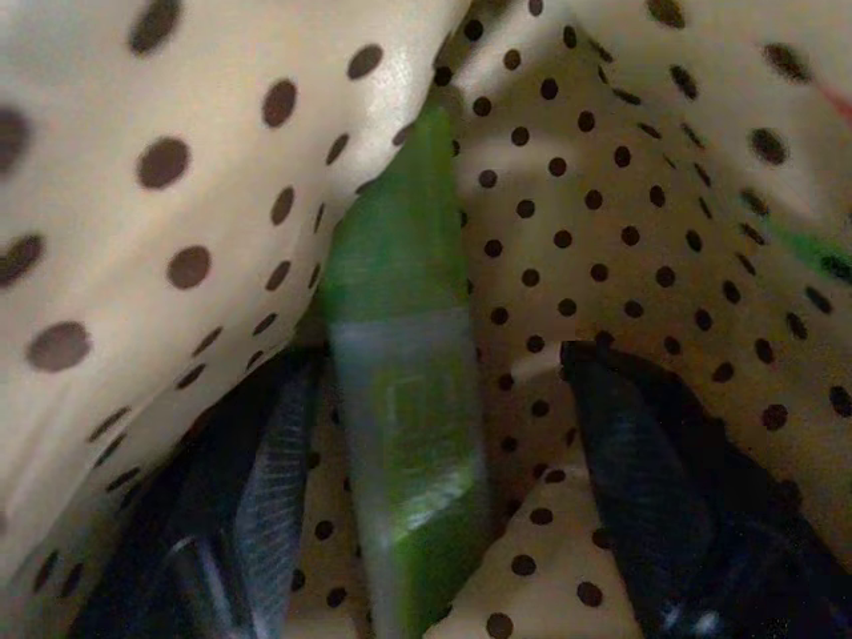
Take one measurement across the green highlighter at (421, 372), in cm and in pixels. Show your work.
Actual size: about 2.4 cm
Opposite edges: (340, 381), (476, 366)
Apparent size = sqrt((476 - 340)^2 + (381 - 366)^2) = 137 px
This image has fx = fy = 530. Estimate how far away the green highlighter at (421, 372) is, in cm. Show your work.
Depth = focal length * actual size / apparent size = 530 * 2.4 / 137 = 9.3 cm
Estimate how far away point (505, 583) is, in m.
0.091
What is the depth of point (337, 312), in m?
0.090
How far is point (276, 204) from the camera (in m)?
0.064
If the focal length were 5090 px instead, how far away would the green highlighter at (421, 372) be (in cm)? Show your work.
Depth = focal length * actual size / apparent size = 5090 * 2.4 / 137 = 89.2 cm
